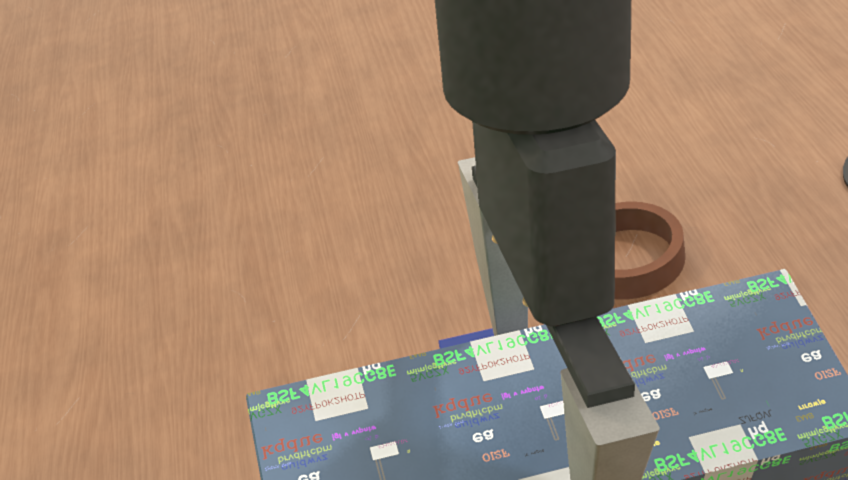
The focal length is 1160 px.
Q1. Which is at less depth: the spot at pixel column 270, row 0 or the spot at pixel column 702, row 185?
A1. the spot at pixel column 702, row 185

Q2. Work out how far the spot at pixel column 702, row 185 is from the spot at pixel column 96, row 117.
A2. 27 in

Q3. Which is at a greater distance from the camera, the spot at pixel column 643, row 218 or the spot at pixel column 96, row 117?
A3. the spot at pixel column 96, row 117

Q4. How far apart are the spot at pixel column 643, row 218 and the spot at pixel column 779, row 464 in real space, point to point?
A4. 23 in

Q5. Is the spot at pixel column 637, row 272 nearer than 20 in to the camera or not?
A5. no

